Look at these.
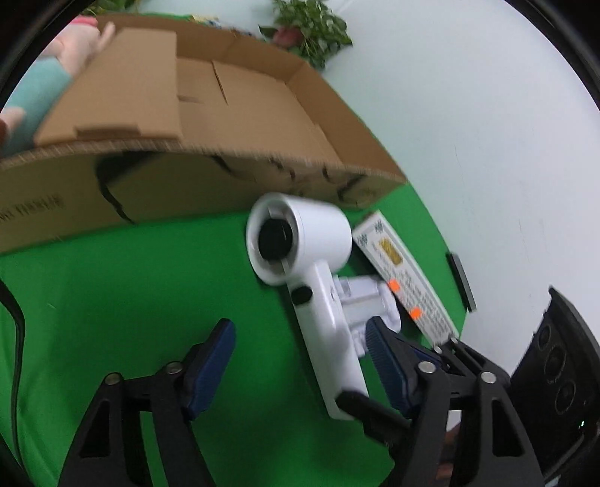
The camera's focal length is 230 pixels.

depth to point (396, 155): 69.7 centimetres
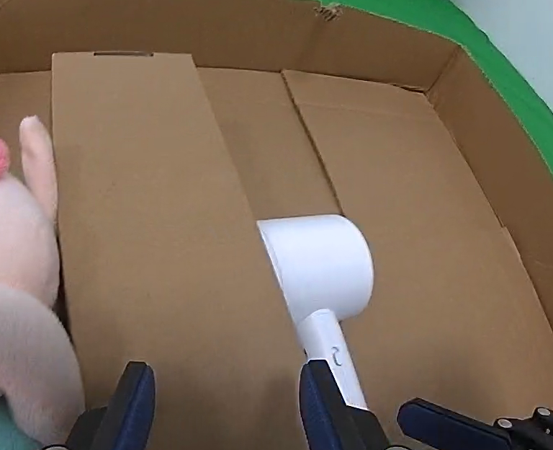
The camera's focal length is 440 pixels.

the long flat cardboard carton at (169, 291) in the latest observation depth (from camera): 15.0 centimetres
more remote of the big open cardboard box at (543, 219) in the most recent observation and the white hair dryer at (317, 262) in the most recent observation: The big open cardboard box
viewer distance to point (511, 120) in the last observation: 35.3 centimetres
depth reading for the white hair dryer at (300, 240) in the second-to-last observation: 13.7 centimetres
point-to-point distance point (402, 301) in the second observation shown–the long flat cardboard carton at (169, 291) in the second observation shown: 17.5 centimetres
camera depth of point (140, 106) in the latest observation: 19.9 centimetres
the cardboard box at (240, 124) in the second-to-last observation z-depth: 22.6 centimetres
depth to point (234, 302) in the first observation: 13.9 centimetres
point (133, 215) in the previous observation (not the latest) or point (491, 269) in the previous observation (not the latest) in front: Point (133, 215) in the previous observation (not the latest)
